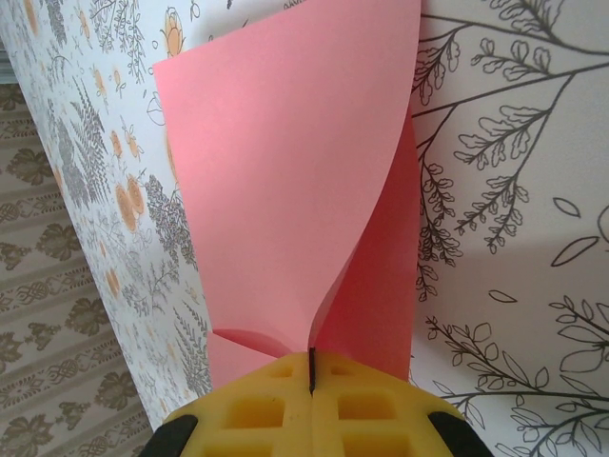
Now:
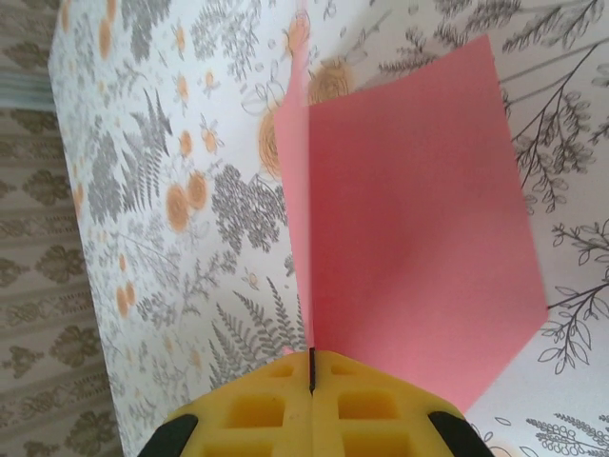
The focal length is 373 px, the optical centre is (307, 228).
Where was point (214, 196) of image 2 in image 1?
[149, 204]
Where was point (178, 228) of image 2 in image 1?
[131, 228]
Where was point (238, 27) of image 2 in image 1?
[124, 17]
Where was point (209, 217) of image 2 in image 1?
[150, 224]
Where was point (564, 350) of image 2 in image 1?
hidden
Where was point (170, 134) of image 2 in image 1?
[103, 132]
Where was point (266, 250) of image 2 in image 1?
[196, 269]
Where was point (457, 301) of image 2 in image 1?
hidden
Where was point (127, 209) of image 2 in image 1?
[93, 200]
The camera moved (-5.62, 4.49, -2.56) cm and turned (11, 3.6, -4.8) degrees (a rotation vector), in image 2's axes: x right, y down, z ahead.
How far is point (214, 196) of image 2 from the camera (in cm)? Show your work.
Match in image 1: (149, 204)
Lens distortion: small
Corrected for the turn = (149, 204) rotated by (-11, -3.6, 4.8) degrees = (120, 262)
Parallax in x = 120 - 214 = -94 px
Pixels from centre = 120 - 307 = -187 px
Depth = (focal length * move right - pixels from centre * move ahead) / parallax = (373 * (-5.62) - (-187) * (-2.56)) / (-94) = (-2096.26 - 478.72) / (-94) = -2574.98 / (-94) = 27.4 cm
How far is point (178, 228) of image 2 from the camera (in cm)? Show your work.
Match in image 1: (131, 228)
Lens distortion: small
Corrected for the turn = (131, 228) rotated by (-11, -3.6, 4.8) degrees = (96, 285)
Parallax in x = 96 - 178 = -82 px
Pixels from centre = 96 - 307 = -211 px
Depth = (focal length * move right - pixels from centre * move ahead) / parallax = (373 * (-5.62) - (-211) * (-2.56)) / (-82) = (-2096.26 - 540.16) / (-82) = -2636.42 / (-82) = 32.2 cm
